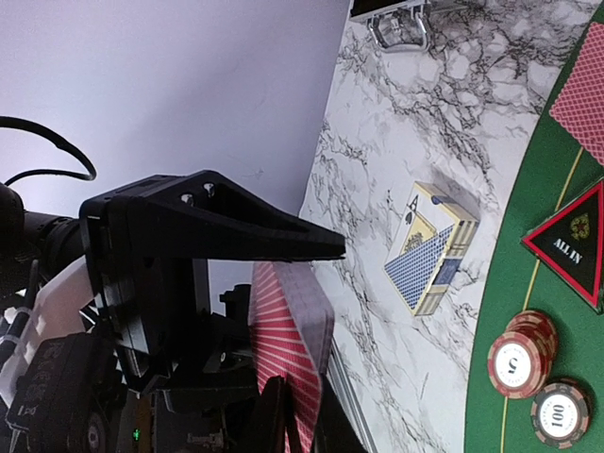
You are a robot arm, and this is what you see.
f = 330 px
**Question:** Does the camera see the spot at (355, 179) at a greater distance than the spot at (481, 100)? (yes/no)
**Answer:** yes

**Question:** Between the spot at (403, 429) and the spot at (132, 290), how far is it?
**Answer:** approximately 28.0 cm

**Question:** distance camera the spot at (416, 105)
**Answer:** approximately 28.1 cm

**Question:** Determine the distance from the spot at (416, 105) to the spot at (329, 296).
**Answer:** approximately 28.7 cm

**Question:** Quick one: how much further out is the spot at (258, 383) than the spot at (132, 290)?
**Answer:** approximately 2.5 cm

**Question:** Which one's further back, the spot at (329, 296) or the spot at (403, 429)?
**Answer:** the spot at (329, 296)

